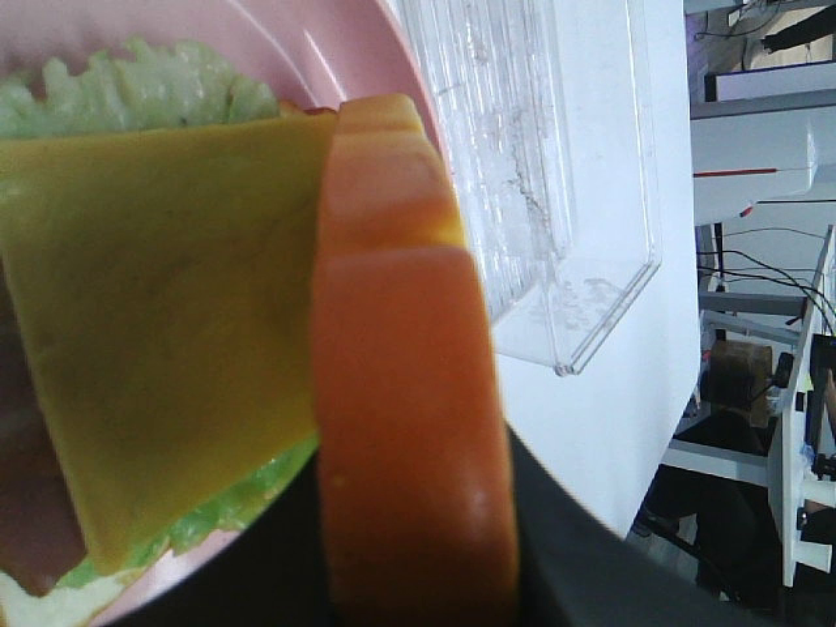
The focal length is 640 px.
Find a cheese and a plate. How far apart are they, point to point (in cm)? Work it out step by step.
Cheese: at (158, 247), depth ~ 13.5 cm
Plate: at (323, 52), depth ~ 19.6 cm
Gap in the image plane ~ 6.7 cm
Depth gap = 19.6 - 13.5 = 6.1 cm
Straight-line distance = sqrt(gap in the image plane**2 + depth gap**2) = sqrt(6.7**2 + 6.1**2) = 9.1 cm
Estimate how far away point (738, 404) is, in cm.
332.8
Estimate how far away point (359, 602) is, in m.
0.065
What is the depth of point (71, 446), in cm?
12.0
